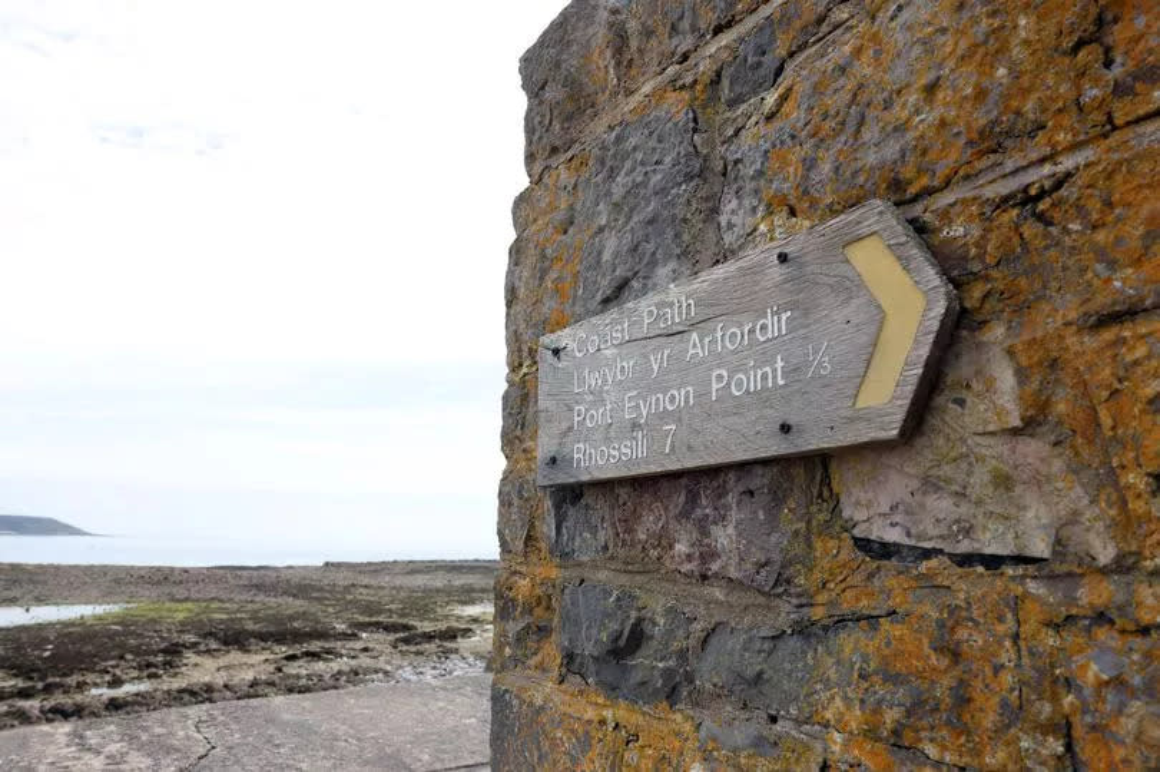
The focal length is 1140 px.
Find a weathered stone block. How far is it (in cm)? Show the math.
Position in the image: (971, 473)
Edge pixels: (837, 453), (1091, 502)
Apparent size = √((1091 − 837)² + (502 − 453)²) = 259 px
Physical size ≈ 24.8 cm
Depth = focal length × physical size / apparent size = 1140 × 24.8 / 259 = 109.2 cm
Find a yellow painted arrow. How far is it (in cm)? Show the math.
Position in the image: (892, 315)
Edge pixels: (881, 237), (888, 401)
Apparent size = √((888 − 881)² + (401 − 237)²) = 164 px
Physical size ≈ 16.5 cm
Depth = focal length × physical size / apparent size = 1140 × 16.5 / 164 = 114.7 cm
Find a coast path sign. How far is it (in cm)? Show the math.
Position in the image: (752, 358)
Edge pixels: (540, 430), (953, 290)
Apparent size = √((953 − 540)² + (430 − 290)²) = 436 px
Physical size ≈ 48.9 cm
Depth = focal length × physical size / apparent size = 1140 × 48.9 / 436 = 127.9 cm
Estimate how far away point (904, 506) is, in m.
1.148
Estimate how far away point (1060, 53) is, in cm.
105.6
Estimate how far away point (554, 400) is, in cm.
163.7
